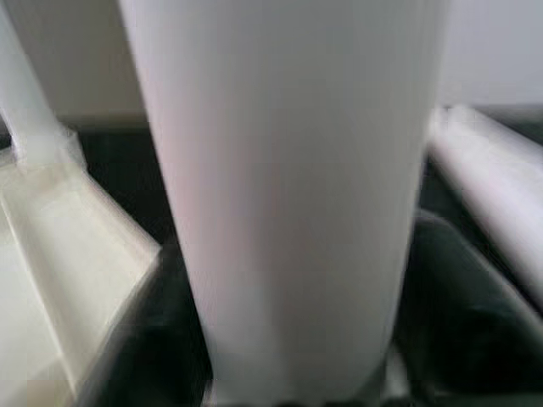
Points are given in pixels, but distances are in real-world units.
(1) Point (x=293, y=392) from point (x=328, y=324), distance?
Solution: About 0.016 m apart.
(2) From this vantage point, how far off is point (x=328, y=324)?
Solution: Depth: 0.054 m.
(3) Looking at this photo, what's the depth of point (x=234, y=363)?
Solution: That's 0.060 m.
(4) How far into the scene is point (x=293, y=392), counting from the camera?
Solution: Around 0.060 m.
(5) Estimate, in the real 3D scene, the distance from point (x=257, y=301) to point (x=299, y=190).
Solution: Somewhere around 0.018 m.
(6) Compute the depth of point (x=299, y=190) in camera coordinates.
Solution: Estimated at 0.054 m.
(7) How far is point (x=257, y=301) from me, looking through this camera?
Solution: Looks like 0.053 m.
(8) What distance is point (x=379, y=382) from the camera at?
Solution: 0.063 m from the camera.
